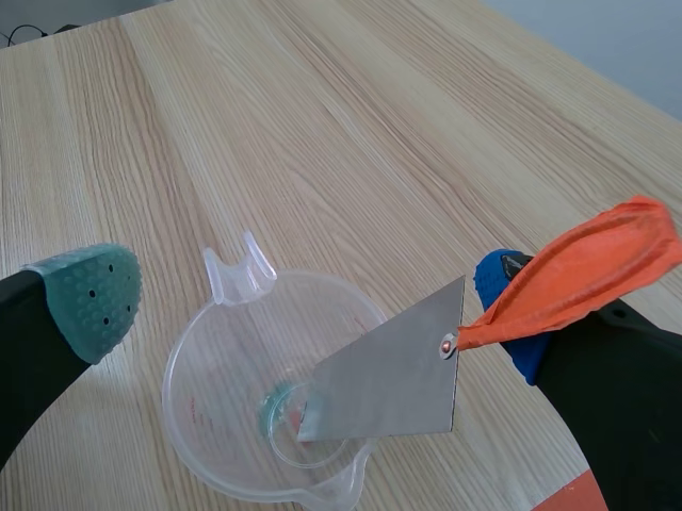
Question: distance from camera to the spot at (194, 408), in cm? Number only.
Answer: 16.9

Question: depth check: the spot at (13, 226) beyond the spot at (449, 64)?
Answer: no

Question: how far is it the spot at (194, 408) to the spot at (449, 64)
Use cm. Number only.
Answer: 40.2

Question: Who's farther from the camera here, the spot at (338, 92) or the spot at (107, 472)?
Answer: spot at (338, 92)

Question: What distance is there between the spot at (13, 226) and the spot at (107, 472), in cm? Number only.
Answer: 22.5

